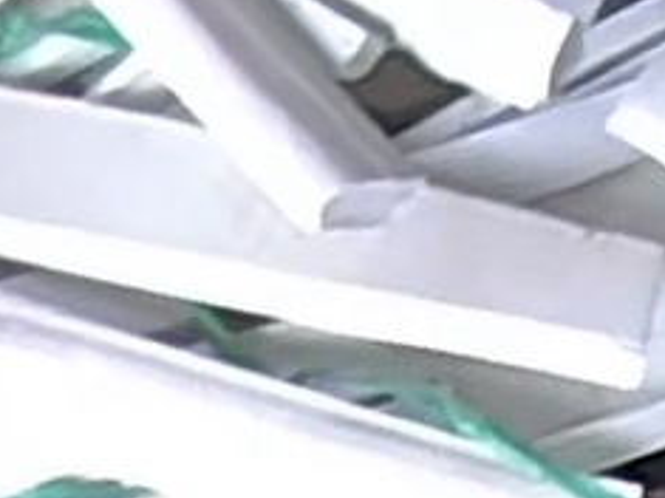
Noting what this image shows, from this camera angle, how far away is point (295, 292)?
462mm

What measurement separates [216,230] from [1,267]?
0.046 meters

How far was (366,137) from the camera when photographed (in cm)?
42.9

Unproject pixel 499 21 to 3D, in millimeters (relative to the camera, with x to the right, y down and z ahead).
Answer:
(35, -48, 443)

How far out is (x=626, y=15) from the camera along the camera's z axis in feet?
1.677

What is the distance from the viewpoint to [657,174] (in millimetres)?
478

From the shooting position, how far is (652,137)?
0.476 m

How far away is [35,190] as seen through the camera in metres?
0.476

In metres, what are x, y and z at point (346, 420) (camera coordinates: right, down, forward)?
(0.003, 0.036, 0.453)

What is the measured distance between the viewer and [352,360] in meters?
0.473

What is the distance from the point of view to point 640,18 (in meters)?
0.509

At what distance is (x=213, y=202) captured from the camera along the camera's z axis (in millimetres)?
470

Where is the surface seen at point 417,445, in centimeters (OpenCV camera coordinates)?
(1.8, 4.1, 45.3)
